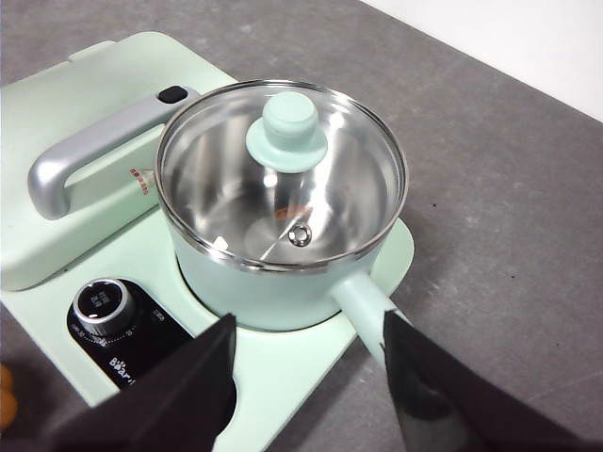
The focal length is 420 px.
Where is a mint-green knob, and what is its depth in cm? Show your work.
Location: (285, 140)
Endpoints: (269, 166), (312, 103)
Apparent span = √((312 - 269)² + (166 - 103)²) = 76 px
Actual span ≈ 4.3 cm
Depth = focal length · actual span / apparent span = 420 · 4.3 / 76 = 23.8 cm
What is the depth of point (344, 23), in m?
0.657
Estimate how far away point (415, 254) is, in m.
0.416
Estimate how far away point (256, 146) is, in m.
0.251
